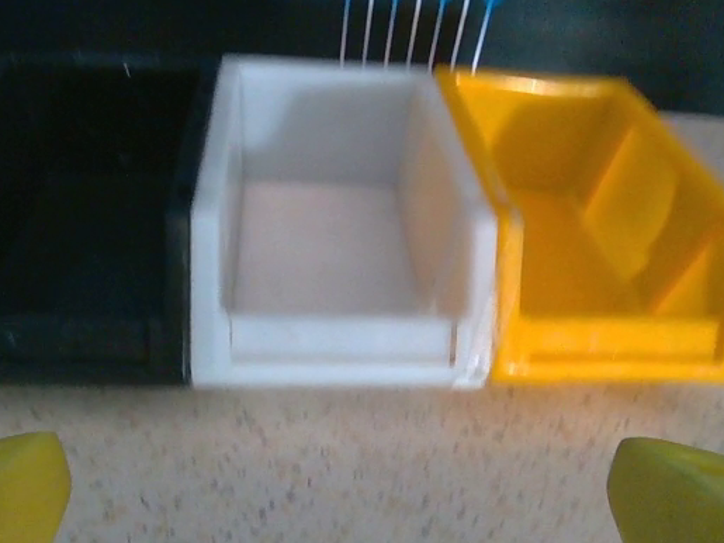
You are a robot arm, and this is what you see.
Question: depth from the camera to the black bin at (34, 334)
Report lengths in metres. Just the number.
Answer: 0.202

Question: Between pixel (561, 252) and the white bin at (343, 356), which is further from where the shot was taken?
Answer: pixel (561, 252)

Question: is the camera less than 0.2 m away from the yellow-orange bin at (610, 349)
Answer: Nope.

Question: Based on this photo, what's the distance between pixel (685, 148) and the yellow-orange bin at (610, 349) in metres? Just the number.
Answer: 0.123

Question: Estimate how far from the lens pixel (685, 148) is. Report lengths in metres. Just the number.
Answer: 0.288

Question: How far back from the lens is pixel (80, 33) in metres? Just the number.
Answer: 0.442

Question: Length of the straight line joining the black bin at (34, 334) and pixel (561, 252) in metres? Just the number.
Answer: 0.282

